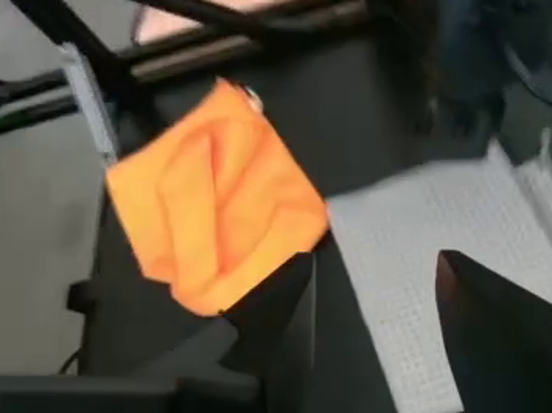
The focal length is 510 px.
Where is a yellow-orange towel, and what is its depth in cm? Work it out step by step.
Position in the image: (221, 211)
Endpoints: (135, 257), (286, 149)
Apparent span = √((286 − 135)² + (257 − 149)²) = 186 px
Real span ≈ 18.9 cm
Depth = focal length × real span ÷ apparent span = 510 × 18.9 ÷ 186 = 51.8 cm
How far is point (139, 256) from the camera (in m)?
0.509
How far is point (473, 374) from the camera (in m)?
0.085
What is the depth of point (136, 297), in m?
0.510
